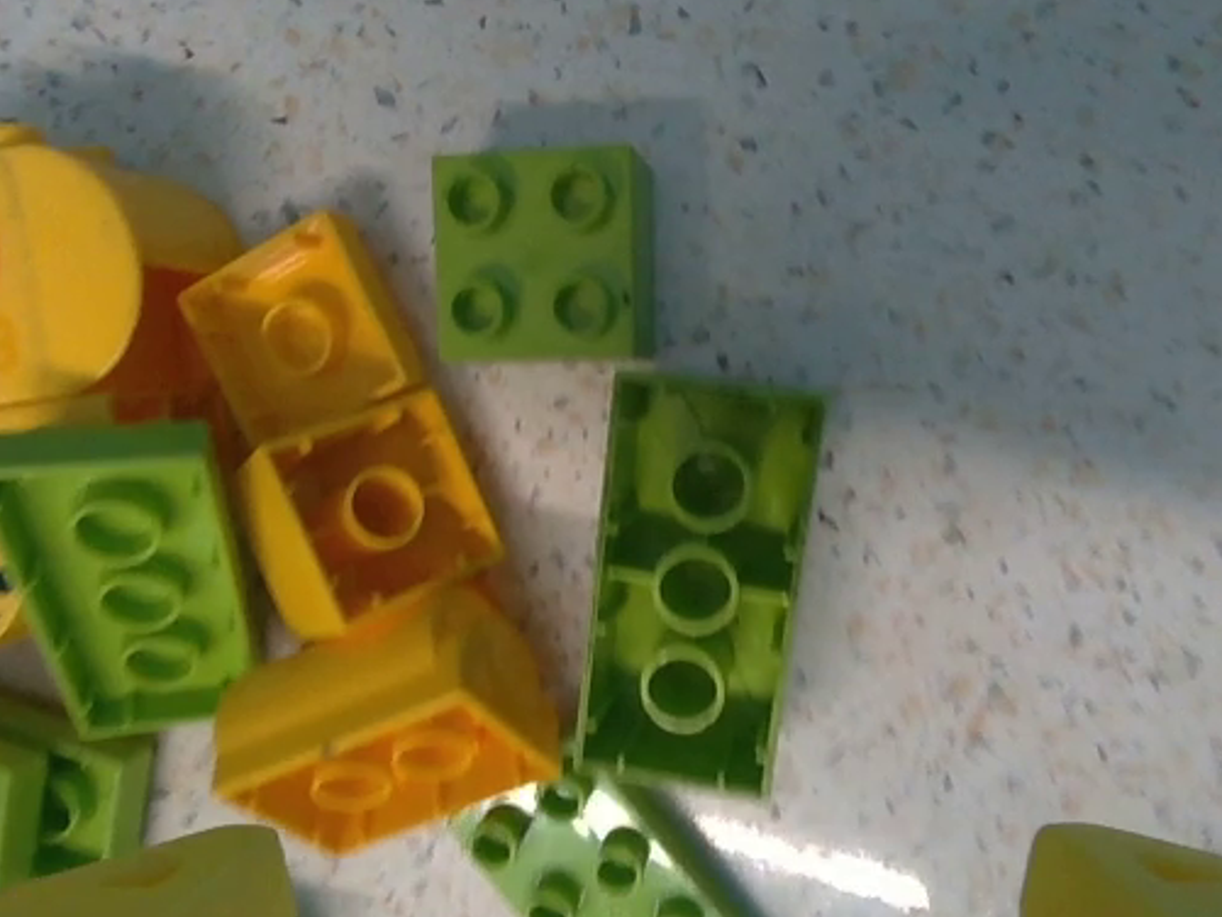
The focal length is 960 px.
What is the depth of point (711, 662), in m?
0.147
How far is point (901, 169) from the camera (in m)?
0.152
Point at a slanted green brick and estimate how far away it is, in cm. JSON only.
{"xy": [108, 520], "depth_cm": 15.0}
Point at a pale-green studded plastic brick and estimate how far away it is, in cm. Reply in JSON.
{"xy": [96, 781], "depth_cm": 18.4}
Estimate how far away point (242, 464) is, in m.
0.168
